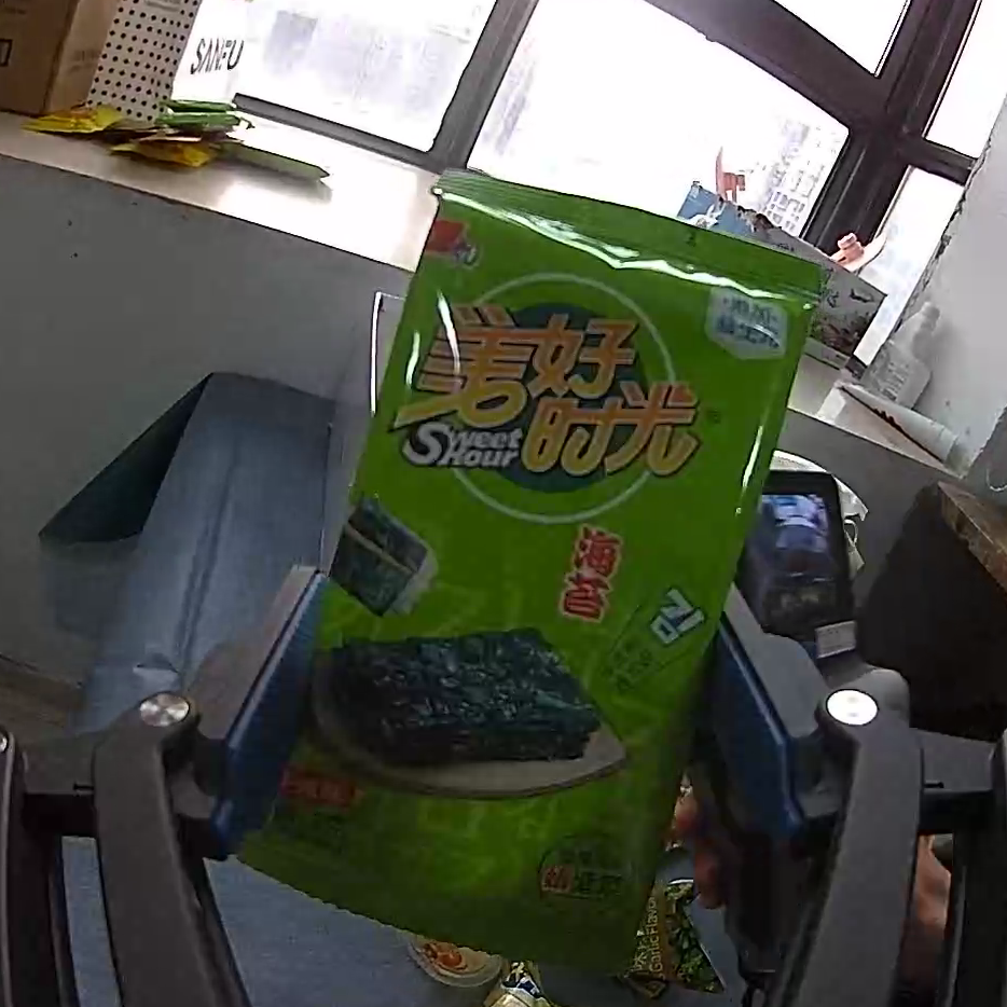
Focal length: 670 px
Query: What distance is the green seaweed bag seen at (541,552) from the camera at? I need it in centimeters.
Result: 10.9
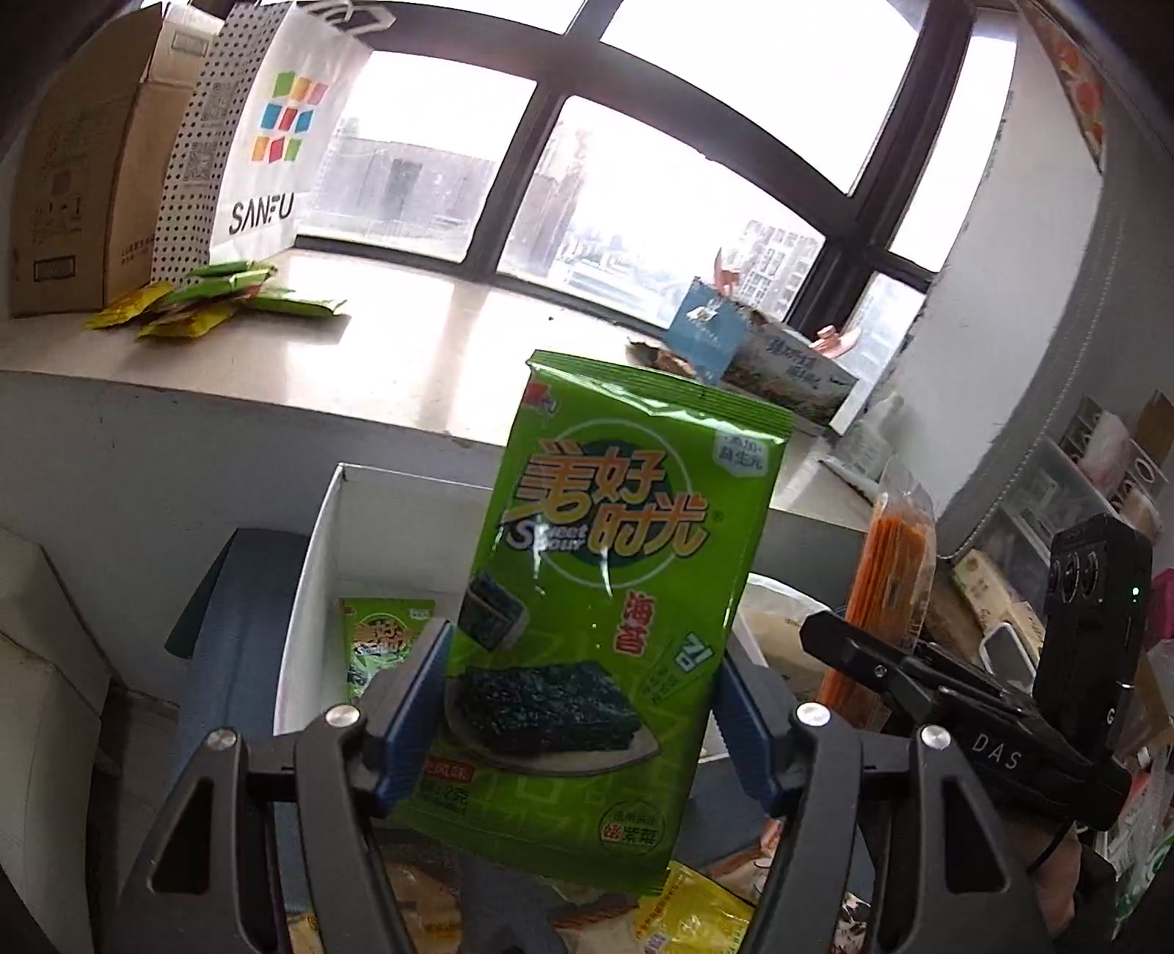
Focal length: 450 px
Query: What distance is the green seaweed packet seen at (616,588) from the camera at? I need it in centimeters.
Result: 10.7
